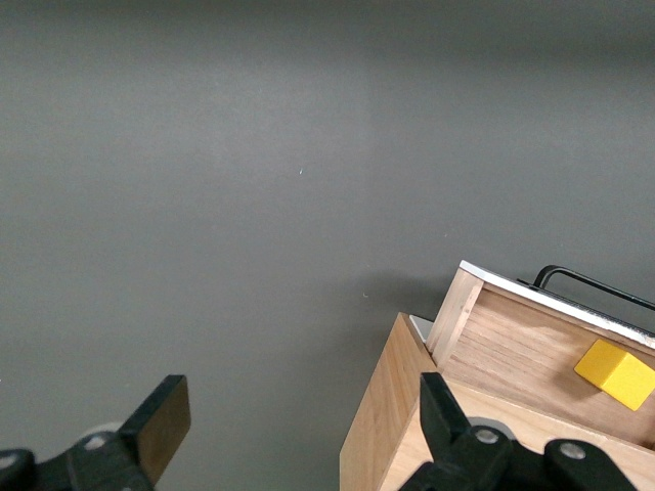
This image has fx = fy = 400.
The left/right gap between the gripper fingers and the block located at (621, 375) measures 32.8 cm to the right.
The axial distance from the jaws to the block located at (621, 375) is 25.8 cm.
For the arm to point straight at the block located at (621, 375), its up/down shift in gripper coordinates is 9.8 cm down.
